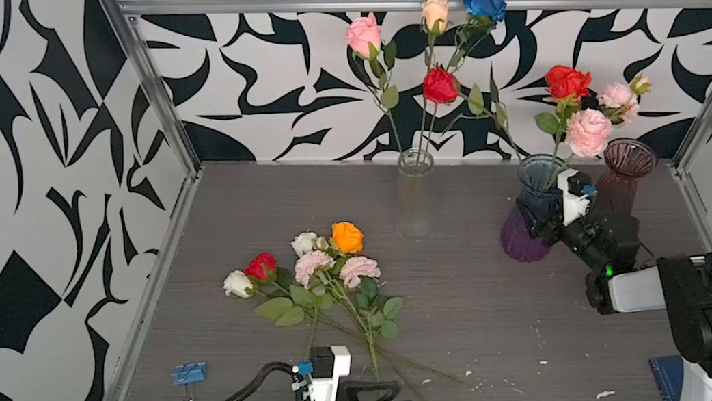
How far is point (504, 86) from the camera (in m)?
1.138
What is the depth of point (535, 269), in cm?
105.5
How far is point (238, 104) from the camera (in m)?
1.162
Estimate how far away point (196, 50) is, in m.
1.051
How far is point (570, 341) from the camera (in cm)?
95.3
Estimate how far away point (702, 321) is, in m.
0.560
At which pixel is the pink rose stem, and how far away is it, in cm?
(363, 36), 79.4 cm
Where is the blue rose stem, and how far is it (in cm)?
(483, 7), 86.6 cm
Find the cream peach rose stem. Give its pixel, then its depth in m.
(434, 11), 0.872 m
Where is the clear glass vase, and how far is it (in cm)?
(415, 193), 103.9 cm
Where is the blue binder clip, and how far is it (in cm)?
(186, 374), 87.5 cm
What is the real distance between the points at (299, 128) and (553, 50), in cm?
59.1
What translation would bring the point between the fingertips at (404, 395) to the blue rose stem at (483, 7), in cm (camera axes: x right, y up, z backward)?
12.9, 59.0, -16.7
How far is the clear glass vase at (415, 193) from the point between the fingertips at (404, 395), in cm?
44.5
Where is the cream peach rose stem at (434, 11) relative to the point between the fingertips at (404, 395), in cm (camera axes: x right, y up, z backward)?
4.8, 58.6, -17.3
